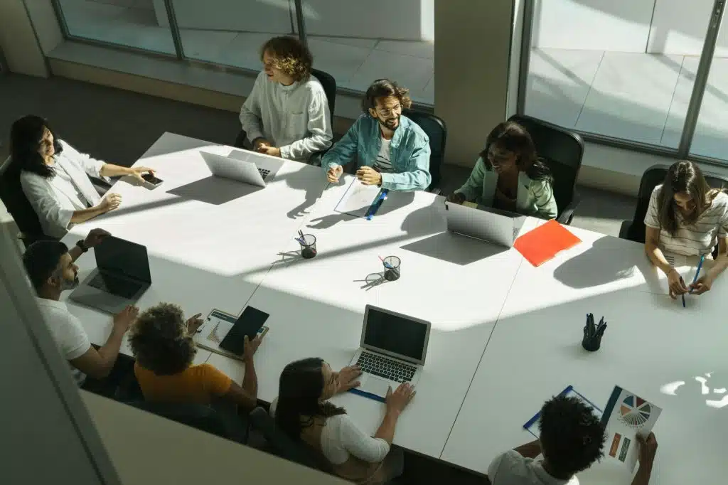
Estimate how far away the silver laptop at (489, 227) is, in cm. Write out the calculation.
Edge pixels: (445, 215), (519, 230)
Physical size ≈ 35.8 cm
Size in pixels = √((519 − 445)² + (230 − 215)²) = 76 px
Focal length ≈ 750 px
Distance = focal length × physical size ÷ size in pixels = 750 × 35.8 ÷ 76 = 353.3 cm
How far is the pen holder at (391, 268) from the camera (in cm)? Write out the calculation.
Edge pixels: (391, 255), (391, 281)
Physical size ≈ 12.0 cm
Size in pixels = 281 − 255 = 26 px
Distance = focal length × physical size ÷ size in pixels = 750 × 12.0 ÷ 26 = 346.2 cm
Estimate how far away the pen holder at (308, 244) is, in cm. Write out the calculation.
Edge pixels: (307, 233), (307, 258)
Physical size ≈ 12.0 cm
Size in pixels = 258 − 233 = 25 px
Distance = focal length × physical size ÷ size in pixels = 750 × 12.0 ÷ 25 = 360.0 cm
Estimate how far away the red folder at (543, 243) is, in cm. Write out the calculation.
Edge pixels: (513, 246), (580, 239)
Physical size ≈ 32.0 cm
Size in pixels = √((580 − 513)² + (246 − 239)²) = 67 px
Distance = focal length × physical size ÷ size in pixels = 750 × 32.0 ÷ 67 = 358.2 cm
